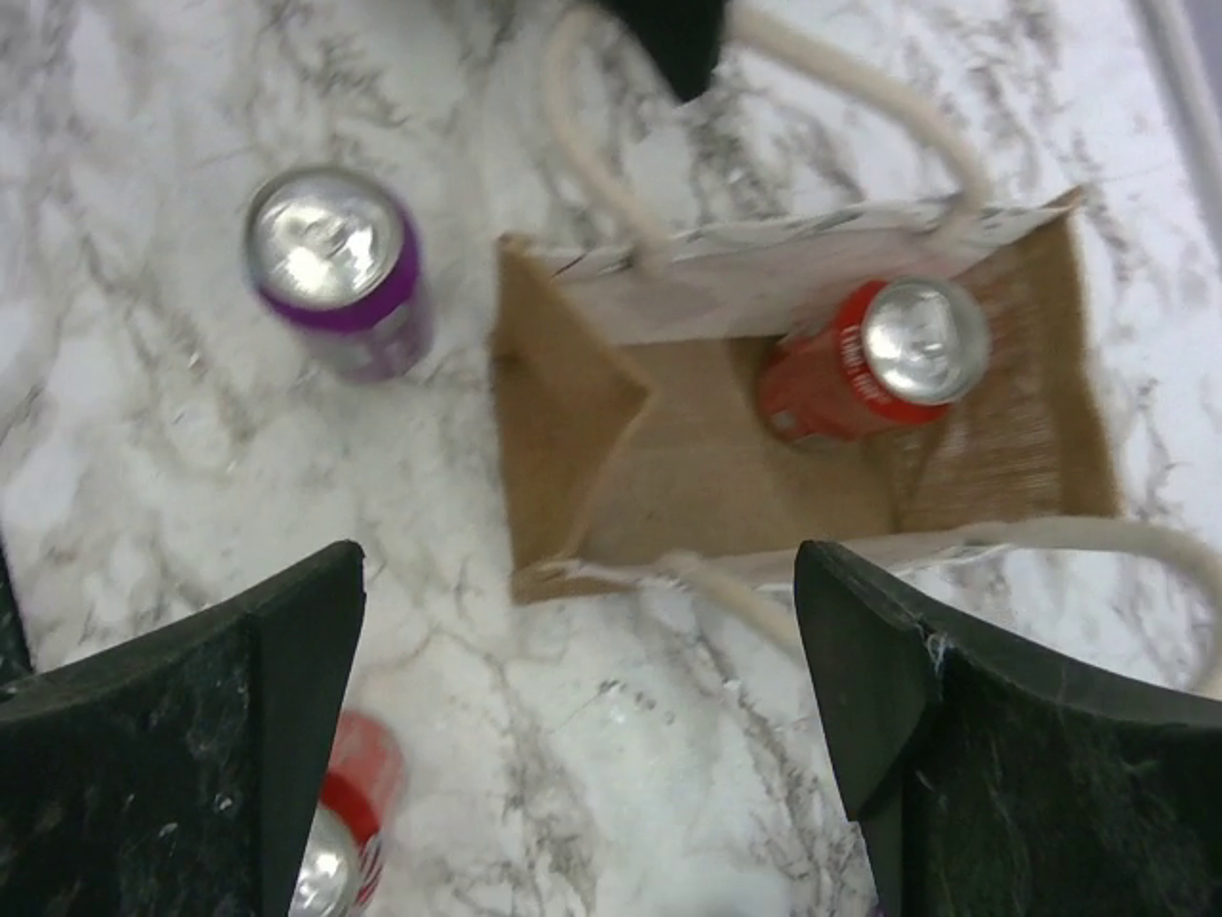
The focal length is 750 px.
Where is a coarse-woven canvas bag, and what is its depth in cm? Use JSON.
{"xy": [892, 495], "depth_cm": 41.4}
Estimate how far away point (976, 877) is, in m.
0.080
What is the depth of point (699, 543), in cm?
39.4
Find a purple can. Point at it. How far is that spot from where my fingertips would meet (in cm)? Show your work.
Where the fingertips would meet: pixel (580, 554), depth: about 14.9 cm
Purple can: pixel (333, 243), depth: about 26.8 cm
Ahead = object depth - fingertip depth = 26.8 - 14.9 = 11.9 cm
Right of the fingertips: about -9.4 cm
Down from the fingertips: about -9.6 cm
Total distance = sqrt(ahead^2 + right^2 + down^2) = sqrt(11.9^2 + (-9.4)^2 + (-9.6)^2) = 17.9 cm
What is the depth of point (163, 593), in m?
0.350
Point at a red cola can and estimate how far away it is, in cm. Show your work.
Pixel: (902, 352)
Edge pixels: (856, 291), (887, 428)
Span in pixels = sqrt((887 - 856)^2 + (428 - 291)^2) = 140 px
Actual span: about 5.9 cm
Distance = focal length * actual span / span in pixels = 750 * 5.9 / 140 = 31.6 cm
